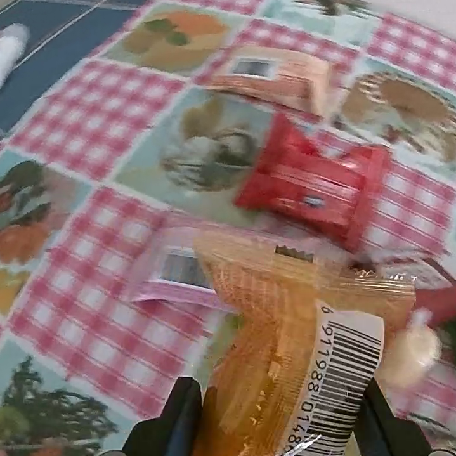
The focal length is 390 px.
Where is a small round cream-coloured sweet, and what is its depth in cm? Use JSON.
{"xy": [414, 359], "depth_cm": 19.2}
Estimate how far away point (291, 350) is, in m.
0.097
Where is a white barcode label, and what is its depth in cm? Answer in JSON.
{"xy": [333, 390], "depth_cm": 9.7}
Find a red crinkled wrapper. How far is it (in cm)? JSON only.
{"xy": [316, 182], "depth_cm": 22.9}
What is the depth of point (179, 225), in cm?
25.0
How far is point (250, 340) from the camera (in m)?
0.106
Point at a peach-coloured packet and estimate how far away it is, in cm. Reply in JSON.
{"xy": [274, 74], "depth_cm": 27.1}
